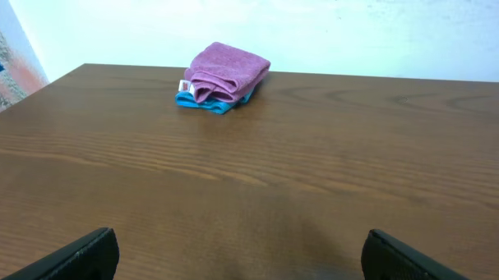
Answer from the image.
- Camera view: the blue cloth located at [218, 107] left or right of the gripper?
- Left.
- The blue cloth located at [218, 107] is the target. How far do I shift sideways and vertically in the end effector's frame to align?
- Left by 0.035m and down by 0.069m.
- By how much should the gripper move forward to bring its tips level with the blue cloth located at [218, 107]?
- ~0.381m.
